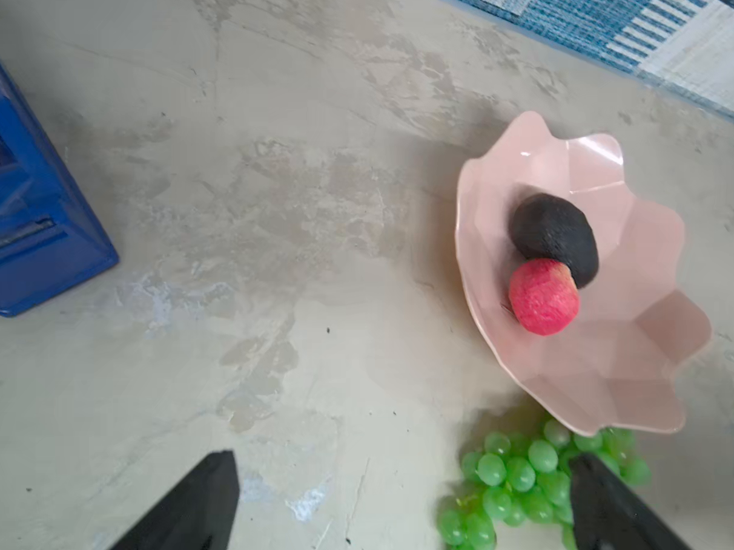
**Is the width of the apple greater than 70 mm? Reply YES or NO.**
NO.

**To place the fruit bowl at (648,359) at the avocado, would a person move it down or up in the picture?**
Up.

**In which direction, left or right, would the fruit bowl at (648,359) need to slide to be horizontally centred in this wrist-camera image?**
Left.

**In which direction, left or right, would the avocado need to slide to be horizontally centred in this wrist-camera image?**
Left.

